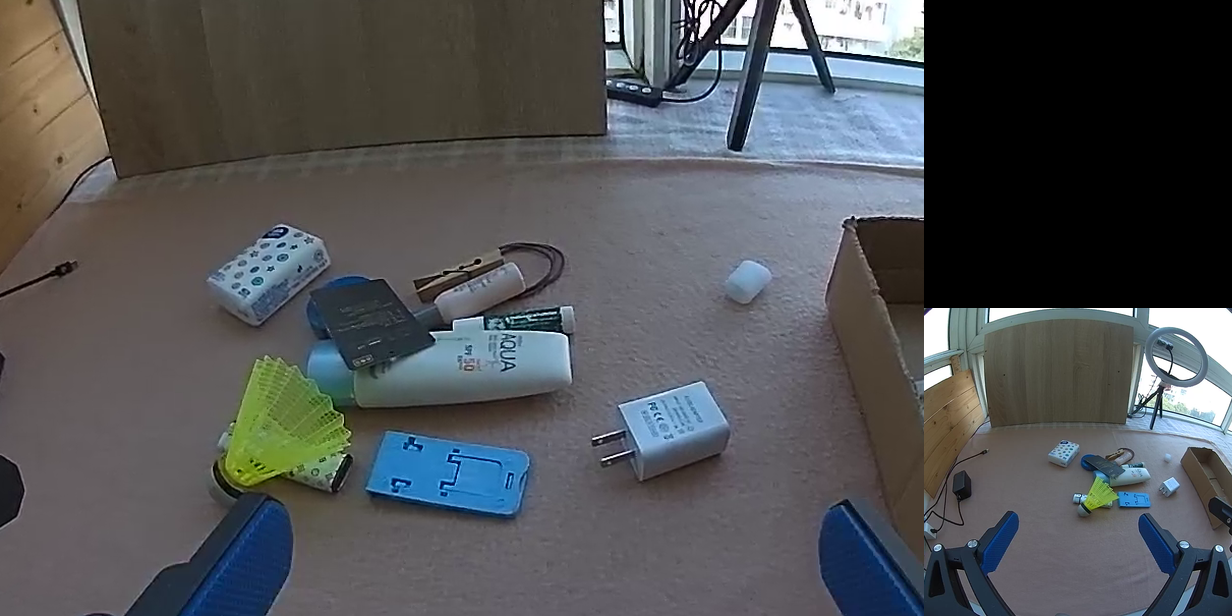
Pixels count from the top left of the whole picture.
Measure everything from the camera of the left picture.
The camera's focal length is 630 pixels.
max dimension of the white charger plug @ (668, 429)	0.065 m
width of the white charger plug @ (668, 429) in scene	0.038 m
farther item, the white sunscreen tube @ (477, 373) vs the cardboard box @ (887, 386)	the white sunscreen tube
